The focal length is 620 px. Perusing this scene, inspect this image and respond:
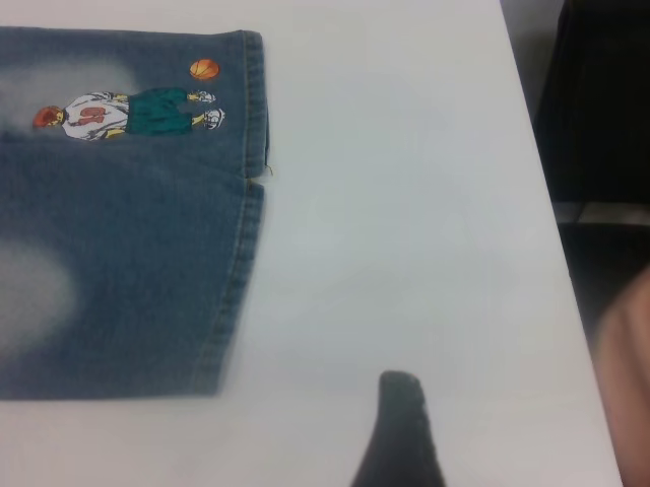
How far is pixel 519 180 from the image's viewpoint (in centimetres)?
52.2

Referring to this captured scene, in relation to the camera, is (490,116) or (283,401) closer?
(283,401)

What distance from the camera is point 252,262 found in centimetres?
47.8

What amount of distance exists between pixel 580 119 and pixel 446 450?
838 millimetres

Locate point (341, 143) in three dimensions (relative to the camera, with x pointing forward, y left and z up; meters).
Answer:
(0.547, -0.020, 0.094)

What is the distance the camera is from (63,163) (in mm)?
524

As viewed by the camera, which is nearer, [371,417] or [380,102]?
[371,417]

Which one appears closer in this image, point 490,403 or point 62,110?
point 490,403

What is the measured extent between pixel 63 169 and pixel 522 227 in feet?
1.248

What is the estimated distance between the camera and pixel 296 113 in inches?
22.37

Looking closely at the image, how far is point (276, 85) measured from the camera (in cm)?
58.8

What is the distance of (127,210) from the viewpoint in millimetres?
500

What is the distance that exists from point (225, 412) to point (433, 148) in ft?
0.936

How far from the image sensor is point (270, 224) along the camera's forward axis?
1.635ft

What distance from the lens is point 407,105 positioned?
0.572m

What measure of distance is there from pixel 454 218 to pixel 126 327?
0.267m

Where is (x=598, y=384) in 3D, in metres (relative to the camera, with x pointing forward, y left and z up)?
(0.428, -0.192, -0.093)

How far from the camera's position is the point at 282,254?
483 millimetres

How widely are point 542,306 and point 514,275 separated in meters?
0.031

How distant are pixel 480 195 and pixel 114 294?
30.1 centimetres

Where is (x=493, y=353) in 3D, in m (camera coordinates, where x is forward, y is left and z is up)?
(0.438, -0.123, -0.074)
